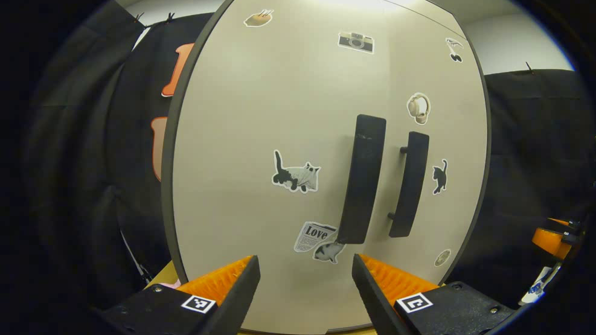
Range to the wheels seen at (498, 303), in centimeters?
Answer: I can't spot any wheels.
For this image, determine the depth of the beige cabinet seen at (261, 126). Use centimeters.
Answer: 19.7cm
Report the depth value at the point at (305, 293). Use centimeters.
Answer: 22.9cm
